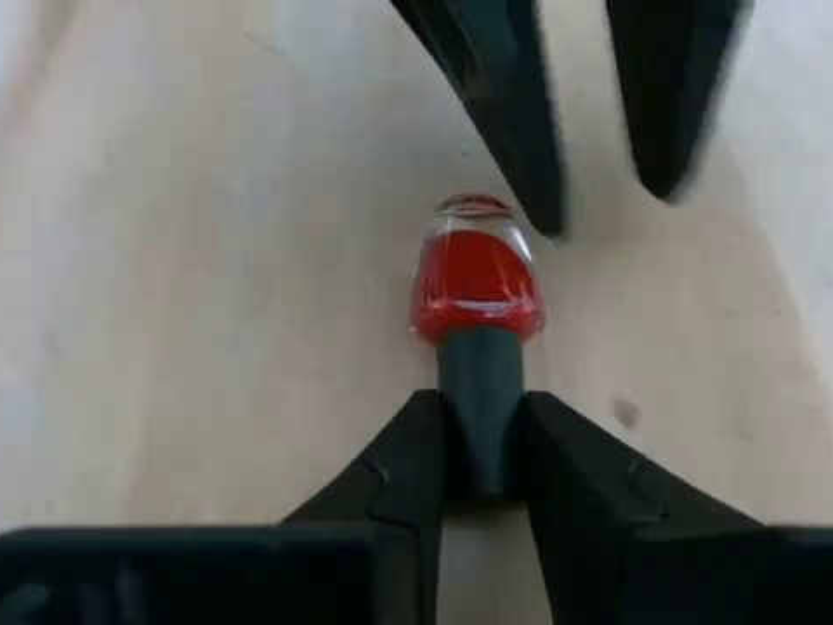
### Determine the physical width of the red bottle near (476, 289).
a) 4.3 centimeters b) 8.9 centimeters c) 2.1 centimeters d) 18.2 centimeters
c

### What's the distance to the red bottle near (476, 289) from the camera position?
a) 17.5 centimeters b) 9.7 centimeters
b

